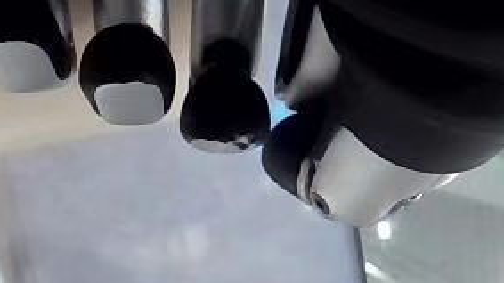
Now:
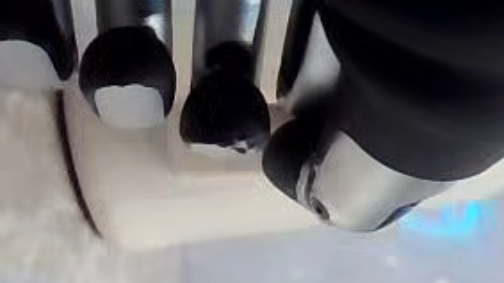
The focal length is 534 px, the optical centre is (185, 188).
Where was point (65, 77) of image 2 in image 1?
on the gripper
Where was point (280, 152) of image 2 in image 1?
on the gripper
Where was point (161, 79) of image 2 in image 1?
on the gripper
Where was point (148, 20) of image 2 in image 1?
on the gripper
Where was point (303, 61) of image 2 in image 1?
on the gripper
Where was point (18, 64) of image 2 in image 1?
on the gripper
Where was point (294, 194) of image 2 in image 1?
on the gripper
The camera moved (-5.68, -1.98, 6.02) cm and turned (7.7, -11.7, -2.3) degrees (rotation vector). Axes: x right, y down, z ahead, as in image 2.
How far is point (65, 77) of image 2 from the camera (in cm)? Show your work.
Same point in image 1: it moves with the camera, so can't triangulate
Depth by eye ~ 9.6 cm
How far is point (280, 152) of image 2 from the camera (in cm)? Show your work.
Same point in image 1: it moves with the camera, so can't triangulate
Depth by eye ~ 10.1 cm
